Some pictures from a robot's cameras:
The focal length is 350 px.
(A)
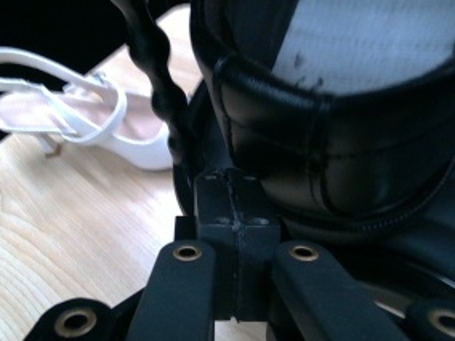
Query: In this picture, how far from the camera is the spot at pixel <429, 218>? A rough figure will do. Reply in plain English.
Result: From the viewpoint of this photo, the spot at pixel <429, 218> is 14 cm away.
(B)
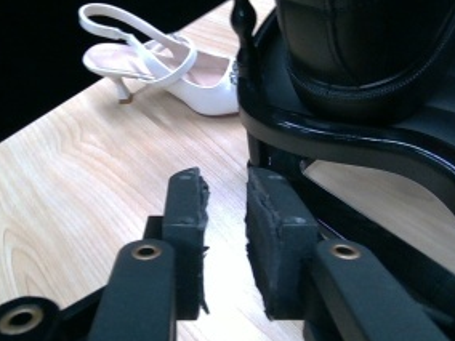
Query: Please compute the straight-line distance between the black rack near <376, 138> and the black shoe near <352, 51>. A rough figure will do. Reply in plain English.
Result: The direct distance between the black rack near <376, 138> and the black shoe near <352, 51> works out to 5 cm.
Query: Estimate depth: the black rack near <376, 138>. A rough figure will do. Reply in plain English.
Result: From where the picture was taken, the black rack near <376, 138> is about 19 cm away.
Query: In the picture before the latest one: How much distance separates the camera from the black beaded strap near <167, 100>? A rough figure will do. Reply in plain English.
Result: The depth at the black beaded strap near <167, 100> is 15 cm.
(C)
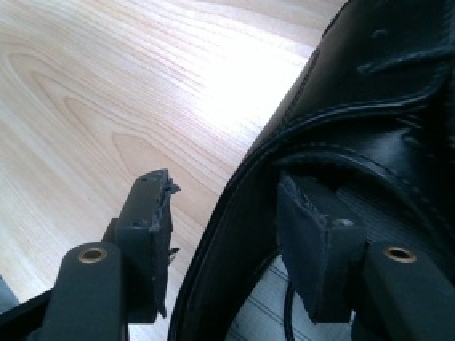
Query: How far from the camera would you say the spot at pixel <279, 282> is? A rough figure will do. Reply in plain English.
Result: From where the picture was taken, the spot at pixel <279, 282> is about 18 cm away.
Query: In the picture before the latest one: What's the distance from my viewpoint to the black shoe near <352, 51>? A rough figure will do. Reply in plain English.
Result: The black shoe near <352, 51> is at a depth of 15 cm.
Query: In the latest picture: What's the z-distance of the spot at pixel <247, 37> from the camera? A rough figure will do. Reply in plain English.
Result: The distance from the camera to the spot at pixel <247, 37> is 22 cm.
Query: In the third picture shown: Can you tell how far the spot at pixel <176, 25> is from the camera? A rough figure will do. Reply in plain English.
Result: From where the picture was taken, the spot at pixel <176, 25> is about 24 cm away.
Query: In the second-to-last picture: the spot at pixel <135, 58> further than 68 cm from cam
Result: Nope.
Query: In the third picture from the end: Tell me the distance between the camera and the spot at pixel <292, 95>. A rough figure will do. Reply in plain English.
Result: Relative to the camera, the spot at pixel <292, 95> sits at a depth of 9 cm.
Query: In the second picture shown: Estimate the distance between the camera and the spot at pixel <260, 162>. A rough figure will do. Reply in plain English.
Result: The depth at the spot at pixel <260, 162> is 30 cm.
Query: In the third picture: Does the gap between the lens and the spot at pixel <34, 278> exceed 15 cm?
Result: Yep.
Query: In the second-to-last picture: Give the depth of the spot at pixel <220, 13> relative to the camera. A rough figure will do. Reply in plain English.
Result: From where the picture was taken, the spot at pixel <220, 13> is about 53 cm away.
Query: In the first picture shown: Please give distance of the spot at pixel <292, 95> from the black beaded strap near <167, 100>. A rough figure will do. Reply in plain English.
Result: The direct distance between the spot at pixel <292, 95> and the black beaded strap near <167, 100> works out to 7 cm.
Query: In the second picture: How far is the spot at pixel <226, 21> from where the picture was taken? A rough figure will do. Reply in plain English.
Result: In camera coordinates, the spot at pixel <226, 21> has a depth of 51 cm.
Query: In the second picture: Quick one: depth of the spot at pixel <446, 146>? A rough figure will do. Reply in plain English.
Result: From the lens, the spot at pixel <446, 146> is about 17 cm away.
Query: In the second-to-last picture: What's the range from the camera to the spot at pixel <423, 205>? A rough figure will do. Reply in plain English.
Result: The camera sees the spot at pixel <423, 205> at a depth of 28 cm.
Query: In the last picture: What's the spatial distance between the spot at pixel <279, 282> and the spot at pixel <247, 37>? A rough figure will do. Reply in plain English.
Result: The 3D distance between the spot at pixel <279, 282> and the spot at pixel <247, 37> comes to 15 cm.
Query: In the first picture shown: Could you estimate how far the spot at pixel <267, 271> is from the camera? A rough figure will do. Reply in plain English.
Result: Seen from the camera, the spot at pixel <267, 271> lies at a depth of 8 cm.
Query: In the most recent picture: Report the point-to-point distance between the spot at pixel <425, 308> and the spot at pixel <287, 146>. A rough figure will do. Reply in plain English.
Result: From the spot at pixel <425, 308> to the spot at pixel <287, 146> it is 5 cm.
